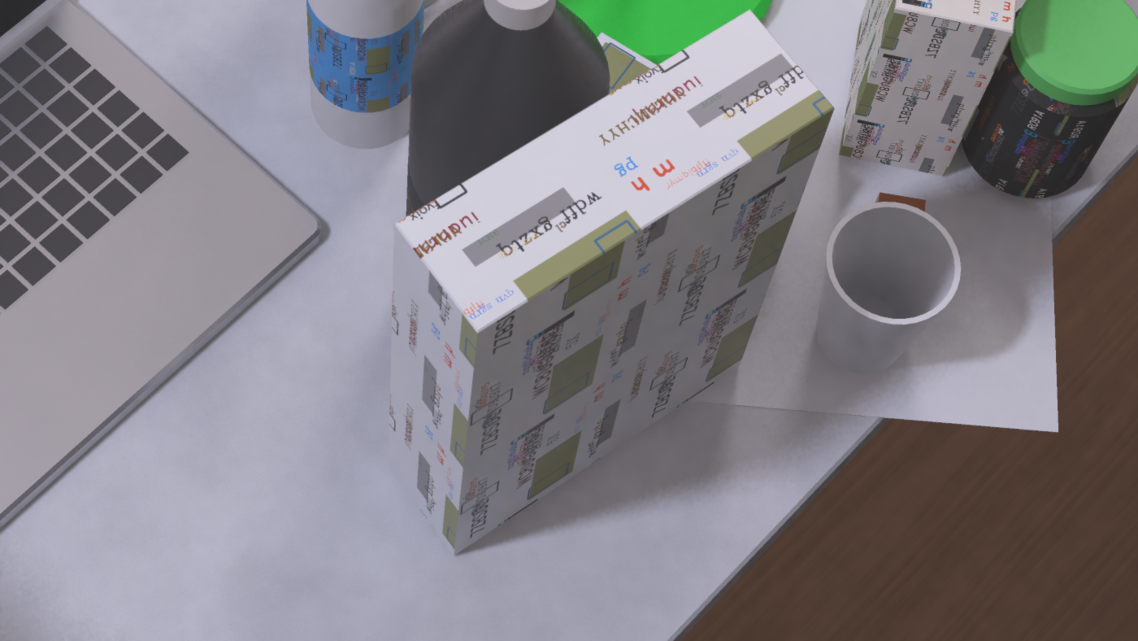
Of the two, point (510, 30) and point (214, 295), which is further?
point (214, 295)

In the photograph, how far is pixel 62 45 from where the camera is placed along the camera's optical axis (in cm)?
125.8

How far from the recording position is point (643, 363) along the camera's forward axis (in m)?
1.102

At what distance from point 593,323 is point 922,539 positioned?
3.330ft

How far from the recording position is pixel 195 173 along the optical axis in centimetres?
123.3

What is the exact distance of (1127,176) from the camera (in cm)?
212.2

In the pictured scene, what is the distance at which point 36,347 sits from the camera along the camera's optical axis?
1.184m

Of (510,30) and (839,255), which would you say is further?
(839,255)

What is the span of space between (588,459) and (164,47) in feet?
1.104

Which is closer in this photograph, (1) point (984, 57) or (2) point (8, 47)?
(1) point (984, 57)

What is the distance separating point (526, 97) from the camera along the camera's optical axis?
3.216 feet

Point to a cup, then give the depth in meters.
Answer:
[885,281], 1.228 meters

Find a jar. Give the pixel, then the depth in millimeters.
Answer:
(1053, 95), 1184 millimeters

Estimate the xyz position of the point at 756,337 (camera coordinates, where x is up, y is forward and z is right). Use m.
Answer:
(-0.009, 1.232, 0.100)

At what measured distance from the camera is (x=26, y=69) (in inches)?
49.20

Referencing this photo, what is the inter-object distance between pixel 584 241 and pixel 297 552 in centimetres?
30.6

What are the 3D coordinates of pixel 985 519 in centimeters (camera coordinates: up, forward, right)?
(-17.0, 197.0, 35.6)

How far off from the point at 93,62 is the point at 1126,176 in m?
1.160

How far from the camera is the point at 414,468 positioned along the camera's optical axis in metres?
1.136
